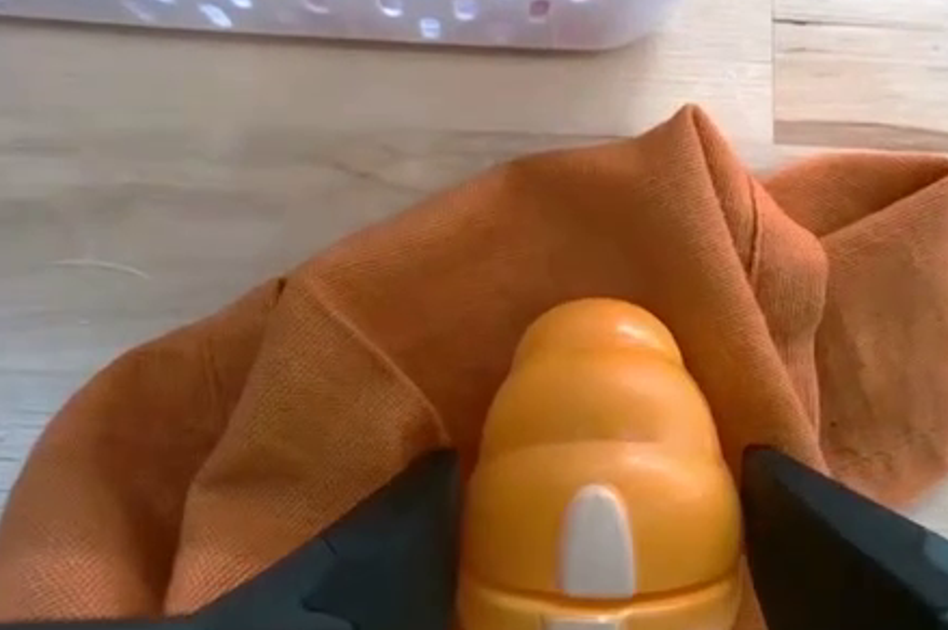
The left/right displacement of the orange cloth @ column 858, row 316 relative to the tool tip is 44 mm right.
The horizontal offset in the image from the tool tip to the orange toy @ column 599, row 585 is 4 mm left.
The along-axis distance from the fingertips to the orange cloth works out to 21 mm.
